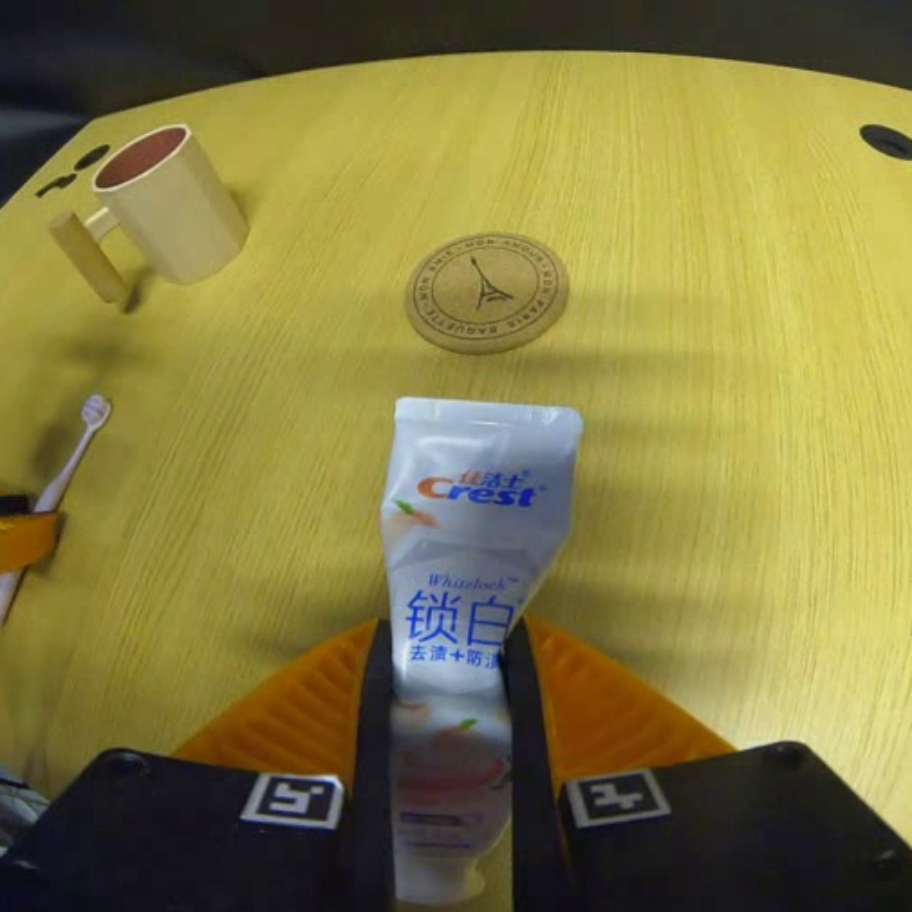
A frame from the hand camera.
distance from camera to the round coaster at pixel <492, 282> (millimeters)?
333
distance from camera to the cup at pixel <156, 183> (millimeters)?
318
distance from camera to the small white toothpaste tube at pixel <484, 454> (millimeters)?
140
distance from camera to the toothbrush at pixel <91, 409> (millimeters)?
323
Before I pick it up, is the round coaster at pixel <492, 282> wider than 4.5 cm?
yes
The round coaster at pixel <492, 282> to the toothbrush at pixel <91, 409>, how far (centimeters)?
26.7
